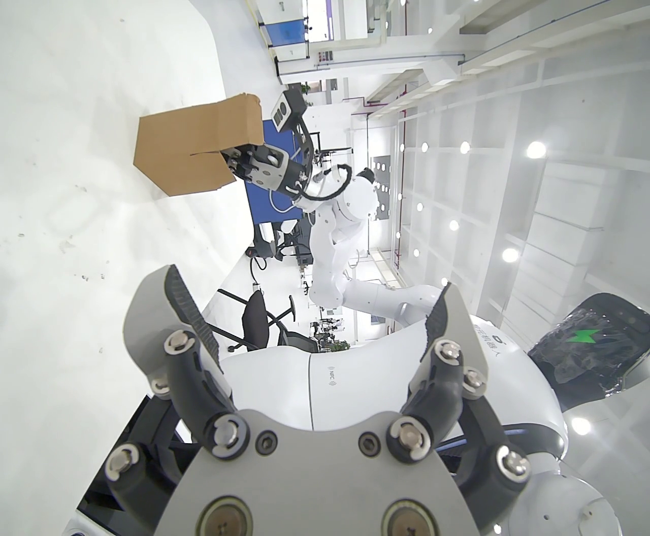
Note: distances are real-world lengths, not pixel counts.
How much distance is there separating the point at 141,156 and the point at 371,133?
7021 mm

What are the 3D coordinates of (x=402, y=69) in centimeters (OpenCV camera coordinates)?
(169.6, -401.0, 454.9)

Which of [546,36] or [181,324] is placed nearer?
[181,324]

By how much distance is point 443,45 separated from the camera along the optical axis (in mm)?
3984

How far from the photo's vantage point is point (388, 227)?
6.716 meters

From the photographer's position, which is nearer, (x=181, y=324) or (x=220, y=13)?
(x=181, y=324)

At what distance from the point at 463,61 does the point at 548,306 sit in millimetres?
4429

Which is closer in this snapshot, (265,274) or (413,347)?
(413,347)

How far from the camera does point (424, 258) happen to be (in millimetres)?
6014

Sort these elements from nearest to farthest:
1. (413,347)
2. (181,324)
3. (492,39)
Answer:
1. (181,324)
2. (413,347)
3. (492,39)

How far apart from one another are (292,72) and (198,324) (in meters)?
6.833

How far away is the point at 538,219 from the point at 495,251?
775mm

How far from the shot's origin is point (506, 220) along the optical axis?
154.92 inches

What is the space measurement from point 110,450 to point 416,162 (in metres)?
6.868

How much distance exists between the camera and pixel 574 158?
286.2 centimetres

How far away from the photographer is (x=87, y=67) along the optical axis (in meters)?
0.236

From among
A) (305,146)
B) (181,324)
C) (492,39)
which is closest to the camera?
(181,324)

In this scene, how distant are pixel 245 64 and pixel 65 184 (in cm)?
449.7

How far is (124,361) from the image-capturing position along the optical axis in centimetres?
26.8

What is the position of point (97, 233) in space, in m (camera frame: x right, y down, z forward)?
(-0.234, -0.043, 0.248)

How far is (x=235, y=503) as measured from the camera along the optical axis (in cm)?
4.8

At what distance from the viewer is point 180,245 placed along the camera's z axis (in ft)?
1.322

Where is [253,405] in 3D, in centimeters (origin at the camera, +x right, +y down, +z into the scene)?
(-10.1, 20.9, 38.1)
